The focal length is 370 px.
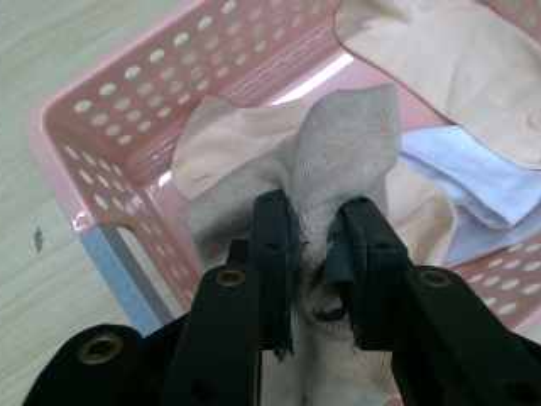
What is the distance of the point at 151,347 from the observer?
6.5 cm

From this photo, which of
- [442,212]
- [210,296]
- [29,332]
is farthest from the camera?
[29,332]

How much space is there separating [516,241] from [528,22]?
144 mm

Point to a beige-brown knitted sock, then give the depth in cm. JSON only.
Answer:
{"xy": [344, 144], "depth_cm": 10.4}

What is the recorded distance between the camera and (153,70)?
19.6 centimetres

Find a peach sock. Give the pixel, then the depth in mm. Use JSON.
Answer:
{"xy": [470, 68], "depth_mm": 245}

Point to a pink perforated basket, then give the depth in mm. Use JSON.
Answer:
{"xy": [81, 144], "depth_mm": 198}

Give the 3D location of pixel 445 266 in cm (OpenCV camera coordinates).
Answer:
(10.8, 3.9, 22.3)

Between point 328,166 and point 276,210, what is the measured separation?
2.0cm

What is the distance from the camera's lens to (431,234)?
20.9 cm

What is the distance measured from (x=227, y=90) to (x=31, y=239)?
0.17 metres

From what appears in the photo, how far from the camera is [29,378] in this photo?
0.24 m

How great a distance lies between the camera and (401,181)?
21.1 cm

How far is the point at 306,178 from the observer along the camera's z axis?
106mm

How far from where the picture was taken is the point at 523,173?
0.22 meters

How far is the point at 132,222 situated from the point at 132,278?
0.147 feet

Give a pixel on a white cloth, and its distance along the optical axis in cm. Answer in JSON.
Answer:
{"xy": [496, 185], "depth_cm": 20.8}

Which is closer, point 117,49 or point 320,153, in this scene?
point 320,153

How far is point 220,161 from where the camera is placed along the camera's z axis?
24.4 cm

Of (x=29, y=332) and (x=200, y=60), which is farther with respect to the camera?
(x=29, y=332)

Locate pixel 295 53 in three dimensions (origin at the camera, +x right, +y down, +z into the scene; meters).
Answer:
(0.017, -0.105, 0.257)
